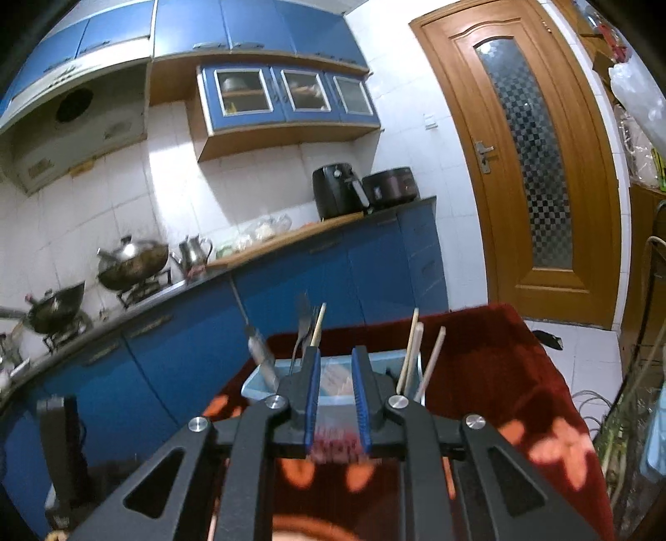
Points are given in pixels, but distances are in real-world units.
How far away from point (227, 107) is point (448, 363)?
118.3 centimetres

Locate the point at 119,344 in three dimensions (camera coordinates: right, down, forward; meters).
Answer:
(-0.597, 0.156, 0.514)

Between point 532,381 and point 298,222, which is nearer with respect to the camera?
point 532,381

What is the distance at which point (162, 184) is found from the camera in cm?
94.2

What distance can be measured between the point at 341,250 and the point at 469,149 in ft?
3.059

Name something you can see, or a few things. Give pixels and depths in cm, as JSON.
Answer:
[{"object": "wooden door", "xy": [536, 167], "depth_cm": 86.1}, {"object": "box", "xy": [267, 383], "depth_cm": 29.6}, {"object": "air fryer", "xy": [337, 192], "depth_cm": 119.9}]

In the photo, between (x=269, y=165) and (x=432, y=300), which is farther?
(x=432, y=300)

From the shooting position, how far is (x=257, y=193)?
4.134 feet

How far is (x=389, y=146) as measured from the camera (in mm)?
1449

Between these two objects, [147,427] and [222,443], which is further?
[147,427]

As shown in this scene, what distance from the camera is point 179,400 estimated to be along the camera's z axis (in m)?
0.629

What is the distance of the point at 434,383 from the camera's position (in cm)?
32.5

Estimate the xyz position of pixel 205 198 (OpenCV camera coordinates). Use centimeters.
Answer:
(-63.1, -44.5, 109.0)

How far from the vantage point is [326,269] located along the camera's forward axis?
95.5 cm

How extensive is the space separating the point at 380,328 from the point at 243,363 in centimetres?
48.5

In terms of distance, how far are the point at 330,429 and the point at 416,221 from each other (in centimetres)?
128.8

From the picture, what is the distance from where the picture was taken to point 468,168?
1.148 metres

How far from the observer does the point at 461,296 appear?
5.019ft
